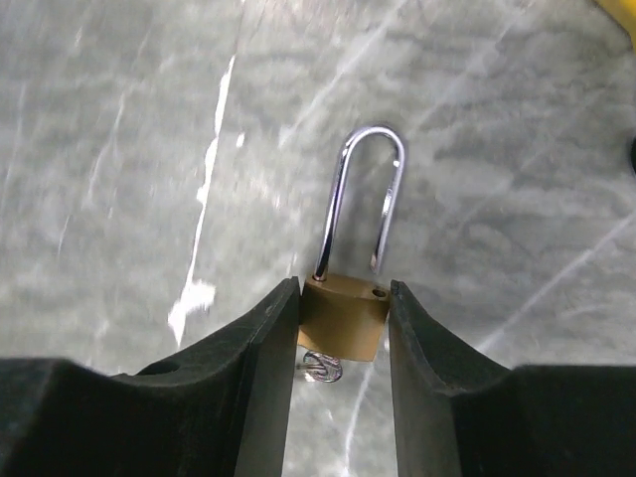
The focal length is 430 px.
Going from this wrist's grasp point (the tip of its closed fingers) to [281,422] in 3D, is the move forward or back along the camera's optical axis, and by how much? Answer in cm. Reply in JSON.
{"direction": "back", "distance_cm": 3.6}

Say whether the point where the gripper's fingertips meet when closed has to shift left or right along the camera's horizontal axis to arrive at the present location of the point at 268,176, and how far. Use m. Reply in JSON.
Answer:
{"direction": "left", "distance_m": 0.026}

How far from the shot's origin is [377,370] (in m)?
0.176

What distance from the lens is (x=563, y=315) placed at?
0.153 metres

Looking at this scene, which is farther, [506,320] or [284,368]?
[506,320]

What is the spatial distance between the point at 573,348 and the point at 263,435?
12.8cm

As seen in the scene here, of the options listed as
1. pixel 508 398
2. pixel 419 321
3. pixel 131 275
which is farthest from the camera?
pixel 131 275

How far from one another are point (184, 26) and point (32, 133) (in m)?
0.069

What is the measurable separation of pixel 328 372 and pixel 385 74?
116mm

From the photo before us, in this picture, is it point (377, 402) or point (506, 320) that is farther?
point (377, 402)

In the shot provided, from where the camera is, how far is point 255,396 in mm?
86

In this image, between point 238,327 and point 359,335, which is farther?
point 359,335

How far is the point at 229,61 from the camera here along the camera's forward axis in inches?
5.46

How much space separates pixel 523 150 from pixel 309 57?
7.4 centimetres

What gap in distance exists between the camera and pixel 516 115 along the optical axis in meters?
0.130

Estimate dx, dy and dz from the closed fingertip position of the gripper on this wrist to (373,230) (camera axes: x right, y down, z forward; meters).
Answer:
(0.011, -0.021, 0.003)

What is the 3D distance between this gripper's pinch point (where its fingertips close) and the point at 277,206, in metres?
0.038

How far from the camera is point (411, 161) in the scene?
0.141 meters

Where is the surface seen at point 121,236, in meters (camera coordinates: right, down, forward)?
(-0.073, -0.001, 0.170)

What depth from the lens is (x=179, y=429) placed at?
0.054 metres

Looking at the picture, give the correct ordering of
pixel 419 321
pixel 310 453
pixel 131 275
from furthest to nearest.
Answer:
pixel 310 453 > pixel 131 275 > pixel 419 321

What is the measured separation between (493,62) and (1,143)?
0.170m

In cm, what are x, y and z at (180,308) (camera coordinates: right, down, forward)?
(-5.5, 2.8, 17.9)

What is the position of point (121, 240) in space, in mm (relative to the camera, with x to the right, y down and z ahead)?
(-74, 1, 170)

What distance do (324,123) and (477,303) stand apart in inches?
3.39

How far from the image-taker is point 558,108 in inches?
5.00

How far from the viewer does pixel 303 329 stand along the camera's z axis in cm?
15.0
